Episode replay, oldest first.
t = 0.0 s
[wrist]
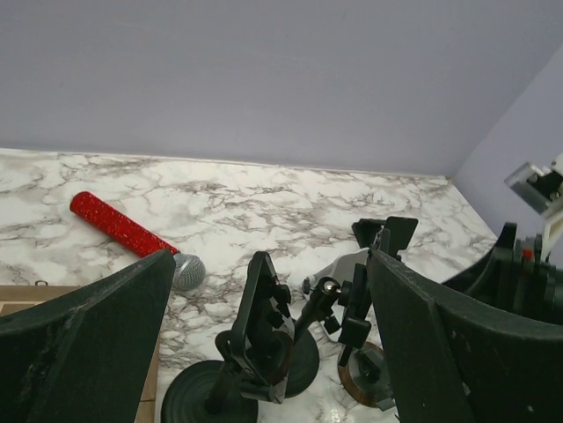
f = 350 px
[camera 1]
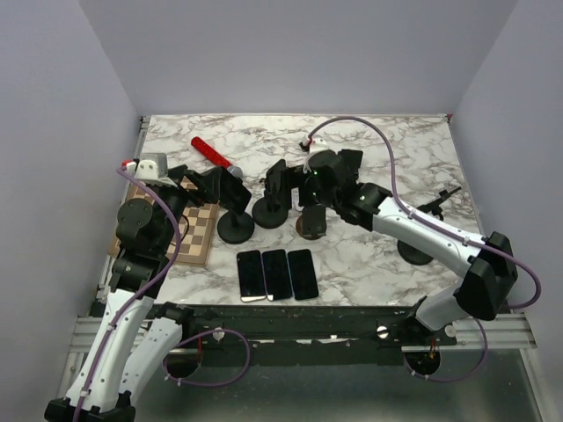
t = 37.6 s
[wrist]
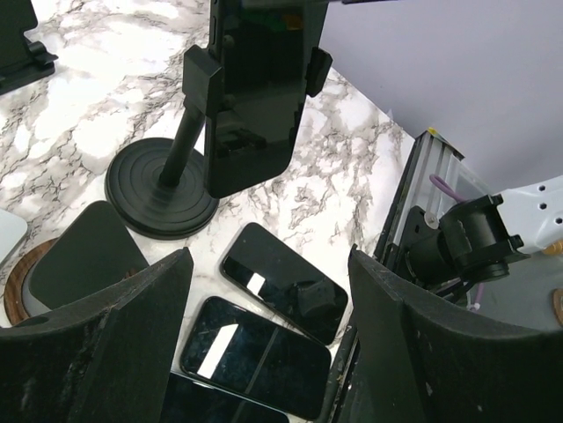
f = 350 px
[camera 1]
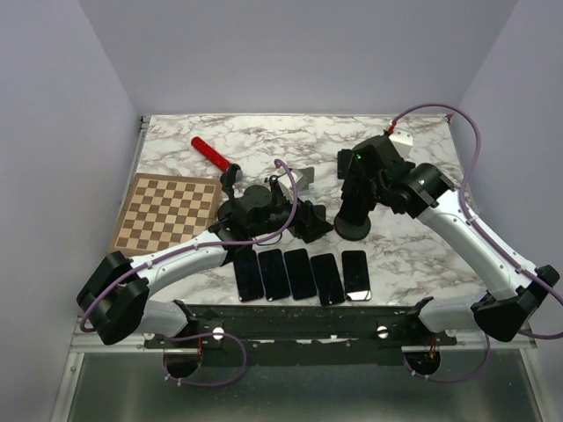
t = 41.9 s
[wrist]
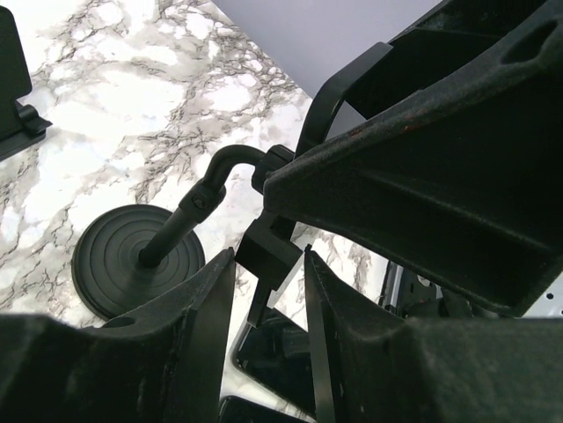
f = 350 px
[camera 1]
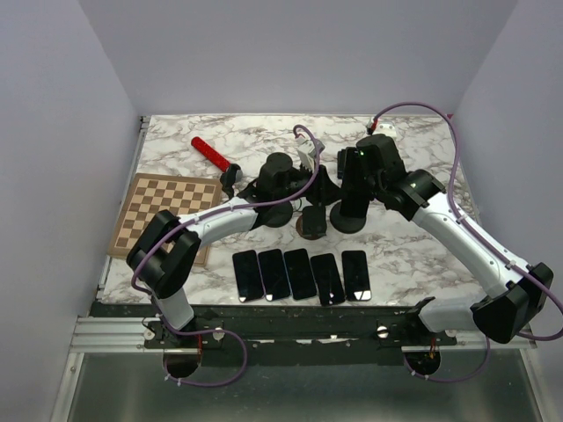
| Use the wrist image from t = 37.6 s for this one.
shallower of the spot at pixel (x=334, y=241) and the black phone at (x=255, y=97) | The black phone at (x=255, y=97) |
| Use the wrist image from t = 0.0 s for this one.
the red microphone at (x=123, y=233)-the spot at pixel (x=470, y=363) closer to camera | The spot at pixel (x=470, y=363) |
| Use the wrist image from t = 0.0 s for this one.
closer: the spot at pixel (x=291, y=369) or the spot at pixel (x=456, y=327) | The spot at pixel (x=456, y=327) |
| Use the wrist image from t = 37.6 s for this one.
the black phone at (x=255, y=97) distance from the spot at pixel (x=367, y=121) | 17.3 inches |
